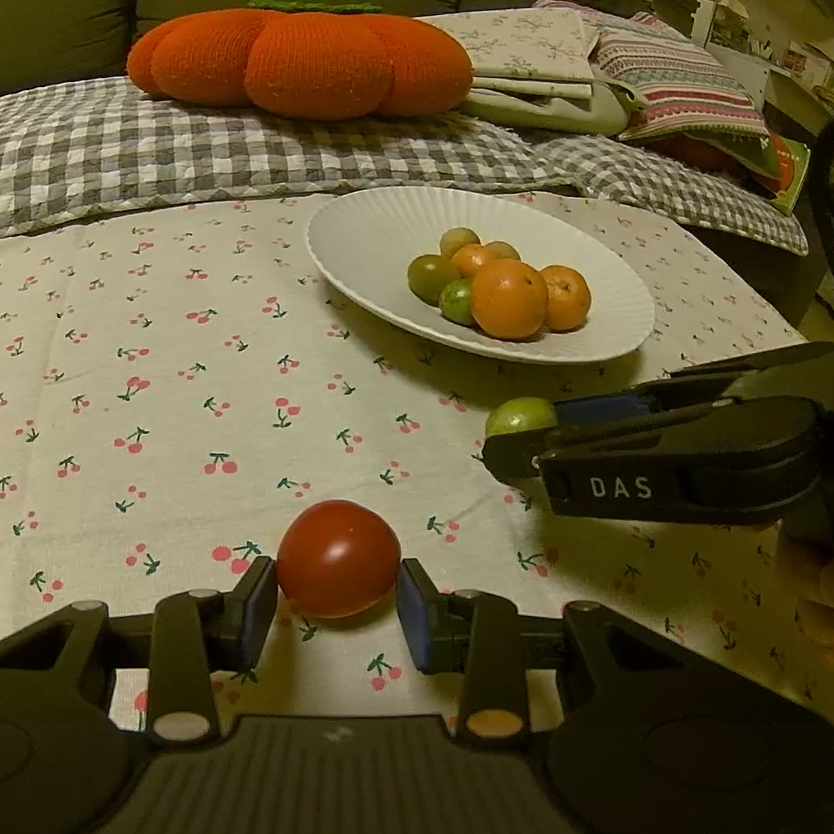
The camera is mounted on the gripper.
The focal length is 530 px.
Between the orange pumpkin cushion near (299, 66) and the red tomato near (338, 556), which is wider in real life?
[1] the red tomato [2] the orange pumpkin cushion
[2]
Locate the orange pumpkin cushion near (299, 66) first; is the green fruit near (429, 272) on its left or right side in the image?
[1] left [2] right
[2]
Up or down: where is the white plate near (366, 236) in the image relative to the red tomato near (338, 556)?
[1] down [2] up
[2]
